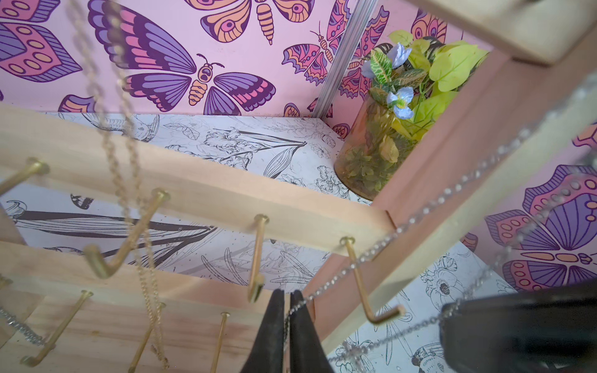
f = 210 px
1. Estimate the true distance between the surface at (x=445, y=89) and the surface at (x=247, y=62).
1. 29.8 inches
2. 15.7 inches
2. 15.7 inches
2. Give the depth of the surface at (x=391, y=64) relative to the camera.
1. 5.9 inches
2. 8.4 inches
3. 11.9 inches
3. 11.9 inches
3. Say which is more distant from the camera: the surface at (x=368, y=356) or the surface at (x=247, y=62).
1. the surface at (x=368, y=356)
2. the surface at (x=247, y=62)
2. the surface at (x=247, y=62)
4. What's the range from the camera to the surface at (x=175, y=144)?
1. 42.0 inches
2. 14.5 inches
3. 24.6 inches
2. 14.5 inches
5. What is the depth value of the surface at (x=67, y=101)?
1. 14.0 inches
2. 9.0 inches
1. 14.0 inches
6. Estimate the camera's range to the surface at (x=113, y=46).
1. 23.2 inches
2. 13.8 inches
2. 13.8 inches
7. From the camera's point of view, is the surface at (x=445, y=89) more than 9.9 inches away?
1. No
2. Yes
2. Yes
